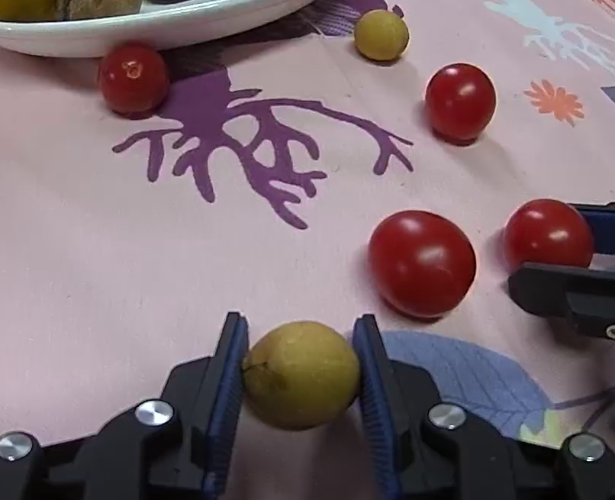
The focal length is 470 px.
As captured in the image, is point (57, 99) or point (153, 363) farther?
point (57, 99)

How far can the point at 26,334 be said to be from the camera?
121 millimetres

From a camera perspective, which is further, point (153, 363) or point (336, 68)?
point (336, 68)

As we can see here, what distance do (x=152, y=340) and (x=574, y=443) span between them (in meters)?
0.108

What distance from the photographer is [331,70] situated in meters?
0.202

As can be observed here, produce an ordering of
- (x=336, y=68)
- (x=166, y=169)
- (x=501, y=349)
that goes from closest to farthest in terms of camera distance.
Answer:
(x=501, y=349)
(x=166, y=169)
(x=336, y=68)

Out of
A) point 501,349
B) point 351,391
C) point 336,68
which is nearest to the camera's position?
point 351,391

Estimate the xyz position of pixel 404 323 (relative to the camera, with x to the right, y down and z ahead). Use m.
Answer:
(0.029, 0.022, 0.136)

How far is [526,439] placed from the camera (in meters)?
0.116

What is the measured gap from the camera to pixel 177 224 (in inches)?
5.87

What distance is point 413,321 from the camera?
13.7cm

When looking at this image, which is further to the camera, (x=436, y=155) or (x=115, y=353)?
(x=436, y=155)

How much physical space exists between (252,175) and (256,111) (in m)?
0.034

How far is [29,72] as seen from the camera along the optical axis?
0.188 metres

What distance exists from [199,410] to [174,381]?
14mm

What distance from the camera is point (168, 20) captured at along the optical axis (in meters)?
0.160

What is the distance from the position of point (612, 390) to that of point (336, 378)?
3.78 inches

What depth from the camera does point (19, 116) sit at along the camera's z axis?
17.0 cm

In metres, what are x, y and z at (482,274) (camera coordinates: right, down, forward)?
(0.058, 0.009, 0.148)

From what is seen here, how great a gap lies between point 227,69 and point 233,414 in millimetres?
155

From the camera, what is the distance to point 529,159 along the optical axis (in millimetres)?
181

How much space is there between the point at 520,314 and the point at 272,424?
0.280ft

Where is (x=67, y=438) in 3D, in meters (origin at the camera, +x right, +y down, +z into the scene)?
(-0.063, 0.052, 0.106)
